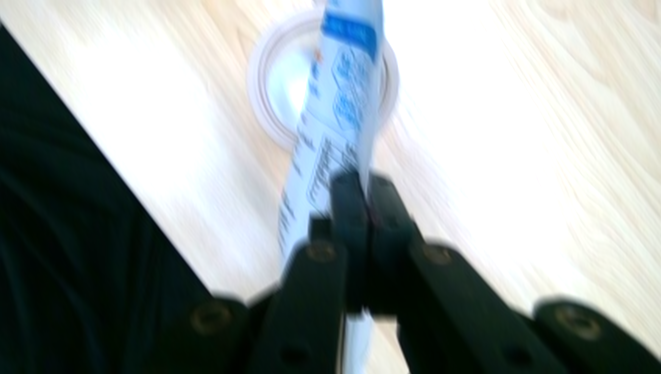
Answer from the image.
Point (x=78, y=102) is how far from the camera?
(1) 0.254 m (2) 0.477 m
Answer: (1) 0.254 m
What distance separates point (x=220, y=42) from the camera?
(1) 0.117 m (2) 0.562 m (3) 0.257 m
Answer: (3) 0.257 m
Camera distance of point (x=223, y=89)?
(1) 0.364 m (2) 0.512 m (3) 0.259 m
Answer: (3) 0.259 m
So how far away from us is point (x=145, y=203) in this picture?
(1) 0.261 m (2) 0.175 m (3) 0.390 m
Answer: (1) 0.261 m
